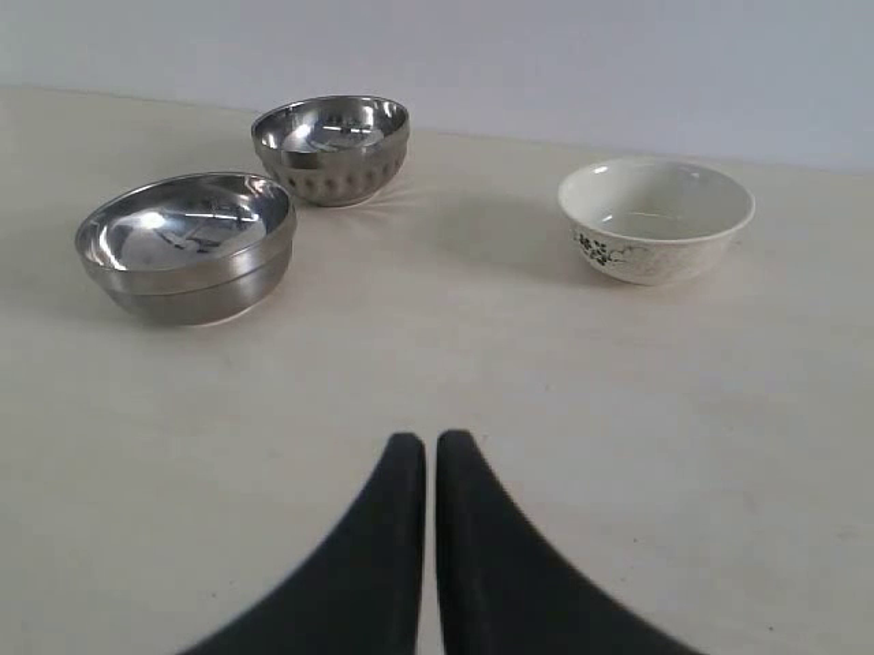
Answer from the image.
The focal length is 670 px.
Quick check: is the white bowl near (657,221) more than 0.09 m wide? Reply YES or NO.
YES
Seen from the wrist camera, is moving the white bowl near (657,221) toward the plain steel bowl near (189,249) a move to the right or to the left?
left
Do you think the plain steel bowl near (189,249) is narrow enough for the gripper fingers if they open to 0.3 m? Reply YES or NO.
YES
